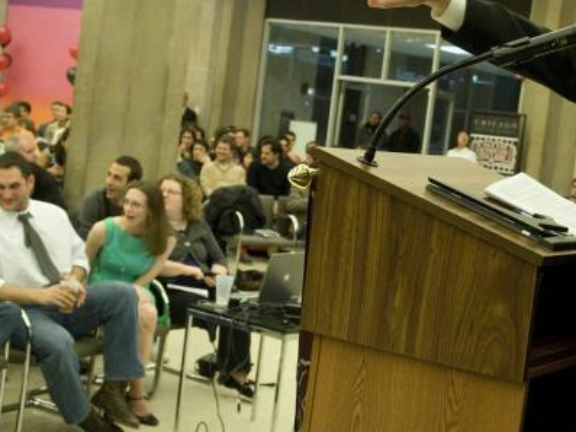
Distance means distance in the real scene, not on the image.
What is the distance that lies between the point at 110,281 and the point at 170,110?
3812mm

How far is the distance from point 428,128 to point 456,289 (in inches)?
682

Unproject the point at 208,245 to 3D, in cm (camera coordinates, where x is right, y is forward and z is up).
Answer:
(-51, 696, -19)

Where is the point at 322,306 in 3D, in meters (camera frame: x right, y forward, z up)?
(0.07, 2.10, -0.18)

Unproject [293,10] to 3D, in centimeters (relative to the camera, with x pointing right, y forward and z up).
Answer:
(11, 2014, 384)

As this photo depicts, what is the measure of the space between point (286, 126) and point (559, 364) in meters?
18.6

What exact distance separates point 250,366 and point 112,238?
1243 millimetres

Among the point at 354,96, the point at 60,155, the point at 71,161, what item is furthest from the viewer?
the point at 354,96

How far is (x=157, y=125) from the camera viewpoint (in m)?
9.08

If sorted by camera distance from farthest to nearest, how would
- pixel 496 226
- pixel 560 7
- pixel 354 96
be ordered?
pixel 354 96, pixel 560 7, pixel 496 226

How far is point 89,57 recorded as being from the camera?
8833 mm

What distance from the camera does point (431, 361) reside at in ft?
6.61

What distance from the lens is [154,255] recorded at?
19.6 ft

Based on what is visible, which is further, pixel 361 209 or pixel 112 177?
pixel 112 177

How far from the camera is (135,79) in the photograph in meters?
8.91

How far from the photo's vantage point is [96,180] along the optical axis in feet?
30.0

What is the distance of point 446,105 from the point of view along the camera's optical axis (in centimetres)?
1902

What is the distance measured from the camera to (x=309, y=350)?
2177mm

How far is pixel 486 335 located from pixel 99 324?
3.80m

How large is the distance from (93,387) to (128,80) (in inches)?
135

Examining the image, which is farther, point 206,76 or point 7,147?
point 206,76

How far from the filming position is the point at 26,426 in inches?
213

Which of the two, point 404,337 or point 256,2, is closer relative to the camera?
point 404,337
